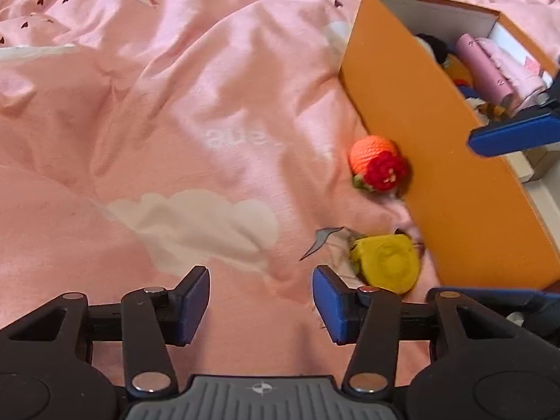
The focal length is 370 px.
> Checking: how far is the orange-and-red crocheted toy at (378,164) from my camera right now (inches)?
11.0
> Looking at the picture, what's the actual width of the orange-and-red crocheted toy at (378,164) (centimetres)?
4.7
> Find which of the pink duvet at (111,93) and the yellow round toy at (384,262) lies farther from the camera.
pink duvet
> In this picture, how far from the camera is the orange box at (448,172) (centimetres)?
23.6
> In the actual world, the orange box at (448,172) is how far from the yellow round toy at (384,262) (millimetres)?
84
